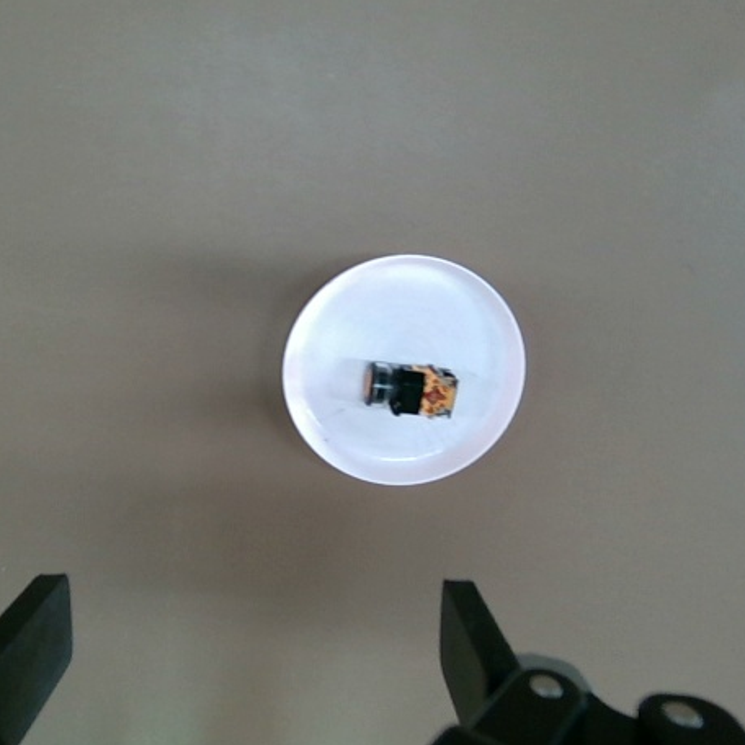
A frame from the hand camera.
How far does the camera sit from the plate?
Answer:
That's 0.484 m.
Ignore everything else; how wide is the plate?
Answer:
My estimate is 0.185 m.
